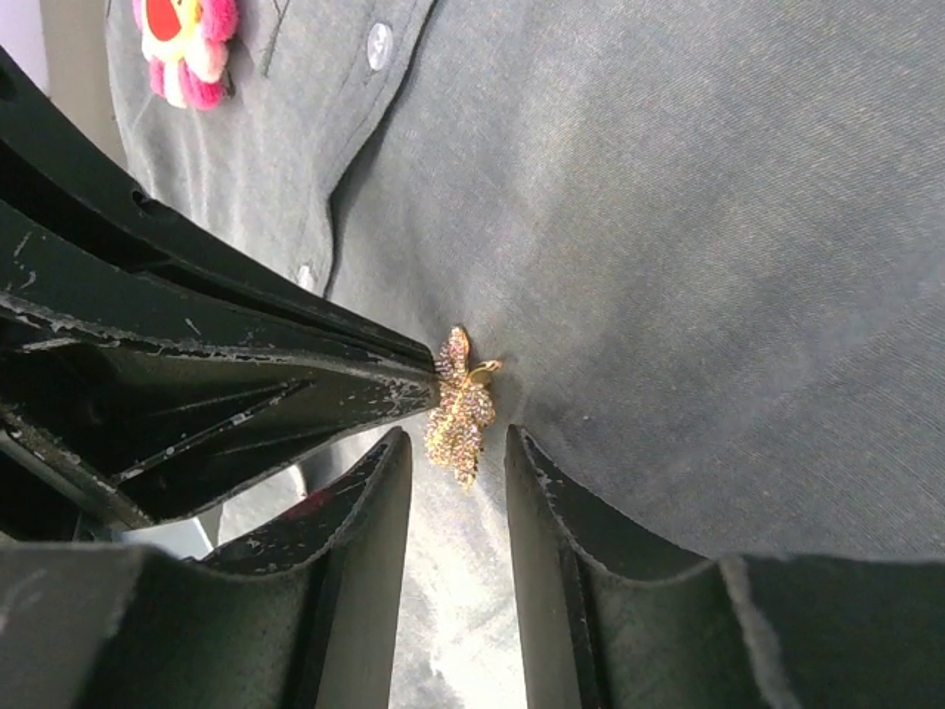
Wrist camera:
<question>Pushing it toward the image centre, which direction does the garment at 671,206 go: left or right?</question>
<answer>Left.</answer>
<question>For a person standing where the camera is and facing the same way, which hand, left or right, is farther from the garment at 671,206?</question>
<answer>Left.</answer>
